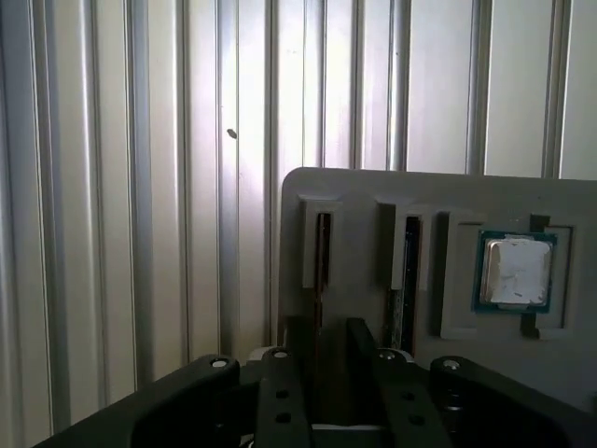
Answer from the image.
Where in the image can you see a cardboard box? Not in frame.
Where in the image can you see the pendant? No pendant visible.
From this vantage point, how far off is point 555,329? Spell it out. Seven inches.
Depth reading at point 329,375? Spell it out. Seven inches.
